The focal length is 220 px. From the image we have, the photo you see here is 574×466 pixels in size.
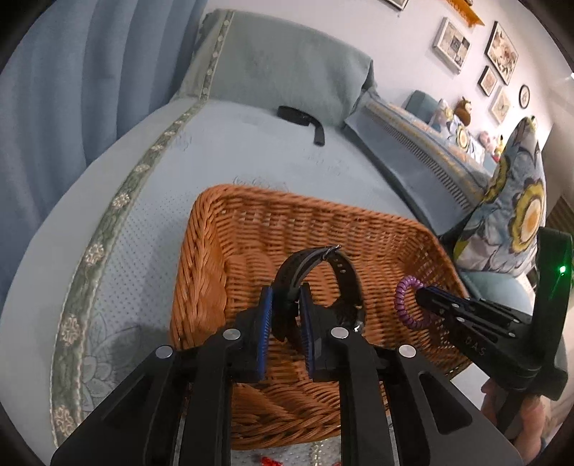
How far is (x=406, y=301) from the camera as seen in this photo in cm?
23.0

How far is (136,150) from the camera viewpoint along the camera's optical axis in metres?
0.32

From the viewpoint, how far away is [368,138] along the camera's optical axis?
75.9 cm

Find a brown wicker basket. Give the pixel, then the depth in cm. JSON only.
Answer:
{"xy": [215, 272], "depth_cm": 16.2}

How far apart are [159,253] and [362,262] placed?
0.23 meters

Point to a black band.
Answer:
(301, 116)

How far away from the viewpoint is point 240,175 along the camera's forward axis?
1.101 feet

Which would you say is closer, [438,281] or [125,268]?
[125,268]

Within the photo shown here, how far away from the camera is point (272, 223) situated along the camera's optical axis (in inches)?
8.28

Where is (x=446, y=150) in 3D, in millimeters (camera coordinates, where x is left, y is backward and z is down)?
(-469, -484, -253)

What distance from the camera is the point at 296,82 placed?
0.78 m

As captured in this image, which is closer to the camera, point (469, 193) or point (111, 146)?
point (111, 146)

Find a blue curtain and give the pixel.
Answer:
[54,107]

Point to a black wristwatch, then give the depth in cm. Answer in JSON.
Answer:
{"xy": [344, 283], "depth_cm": 15.8}

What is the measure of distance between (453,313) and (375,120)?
0.85 m

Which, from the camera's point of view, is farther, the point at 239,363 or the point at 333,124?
the point at 333,124

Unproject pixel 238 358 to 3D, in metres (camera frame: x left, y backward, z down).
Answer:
(0.017, -0.070, 0.044)

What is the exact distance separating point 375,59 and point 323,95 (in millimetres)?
476

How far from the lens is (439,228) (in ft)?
1.46

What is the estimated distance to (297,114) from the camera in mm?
778

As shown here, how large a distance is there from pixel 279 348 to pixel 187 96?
0.95 m
